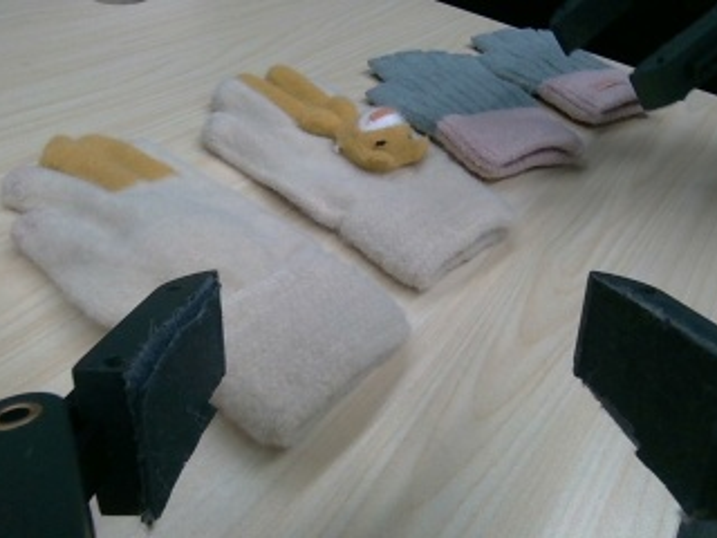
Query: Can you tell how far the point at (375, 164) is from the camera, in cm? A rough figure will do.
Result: Approx. 25cm
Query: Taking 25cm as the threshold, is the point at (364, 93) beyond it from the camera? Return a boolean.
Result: True
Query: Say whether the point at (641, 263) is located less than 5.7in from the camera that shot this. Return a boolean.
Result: False
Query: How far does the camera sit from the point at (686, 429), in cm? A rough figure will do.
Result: Approx. 7cm
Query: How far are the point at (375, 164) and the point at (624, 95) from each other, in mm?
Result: Approx. 207mm
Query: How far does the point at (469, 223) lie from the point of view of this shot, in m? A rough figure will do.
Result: Approx. 0.23m
